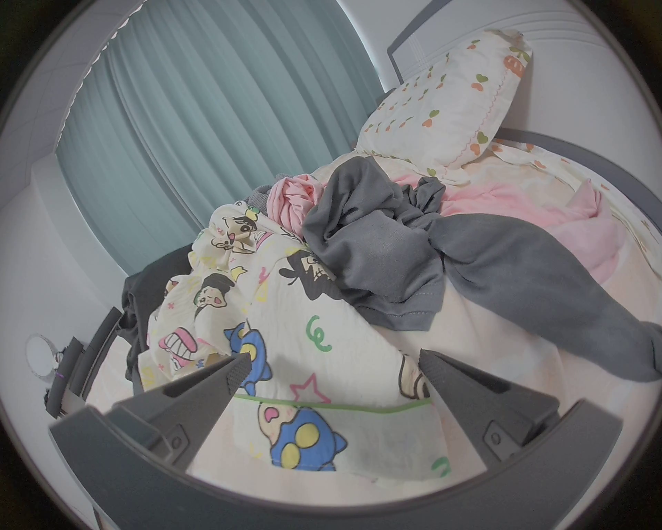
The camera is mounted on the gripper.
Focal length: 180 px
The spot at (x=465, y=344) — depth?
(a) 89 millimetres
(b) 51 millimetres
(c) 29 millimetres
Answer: a
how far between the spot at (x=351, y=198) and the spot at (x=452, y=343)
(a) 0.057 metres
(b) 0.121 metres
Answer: b
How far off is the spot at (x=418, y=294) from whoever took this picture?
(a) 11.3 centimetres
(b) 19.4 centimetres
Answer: a
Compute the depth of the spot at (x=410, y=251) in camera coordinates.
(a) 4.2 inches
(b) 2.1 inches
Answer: a
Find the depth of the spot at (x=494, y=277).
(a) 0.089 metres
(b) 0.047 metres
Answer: a
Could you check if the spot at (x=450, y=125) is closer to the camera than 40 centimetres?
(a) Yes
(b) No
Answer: a
